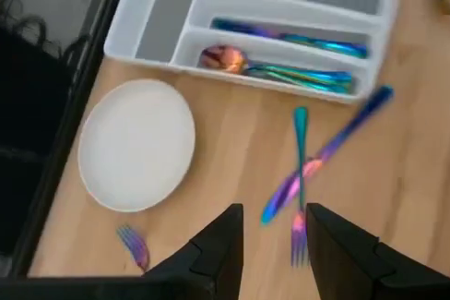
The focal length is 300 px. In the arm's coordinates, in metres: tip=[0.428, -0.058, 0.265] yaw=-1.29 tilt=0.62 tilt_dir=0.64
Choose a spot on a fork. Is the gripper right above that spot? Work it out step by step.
Fork: pixel (300, 114)
Where the gripper would land: (314, 233)
Gap right in the picture ~ -0.010 m
Gap up in the picture ~ 0.155 m
Picture right, in the arm's axes = (cos(yaw), sin(yaw)) = (cos(-1.29), sin(-1.29)) = (0.277, -0.961)
Picture up, in the arm's axes = (-sin(yaw), cos(yaw)) = (0.961, 0.277)
Move = gap right * picture right + gap up * picture up = -0.010 * (0.277, -0.961) + 0.155 * (0.961, 0.277) = (0.146, 0.053) m
Goal = tip + move = (0.428, -0.058) + (0.146, 0.053) = (0.574, -0.005) m
Length of the move = sqrt(0.146**2 + 0.053**2) = 0.155 m
Lined up (within 0.02 m)? 0.155 >= 0.02, so no
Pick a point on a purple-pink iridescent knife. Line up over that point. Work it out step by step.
Purple-pink iridescent knife: pixel (288, 190)
Where the gripper would land: (314, 233)
Gap right in the picture ~ -0.030 m
Gap up in the picture ~ 0.054 m
Picture right, in the arm's axes = (cos(yaw), sin(yaw)) = (cos(-1.29), sin(-1.29)) = (0.277, -0.961)
Picture up, in the arm's axes = (-sin(yaw), cos(yaw)) = (0.961, 0.277)
Move = gap right * picture right + gap up * picture up = -0.030 * (0.277, -0.961) + 0.054 * (0.961, 0.277) = (0.044, 0.044) m
Goal = tip + move = (0.428, -0.058) + (0.044, 0.044) = (0.472, -0.014) m
Length of the move = sqrt(0.044**2 + 0.044**2) = 0.062 m
Already lined up (within 0.02 m)? 0.062 >= 0.02, so no
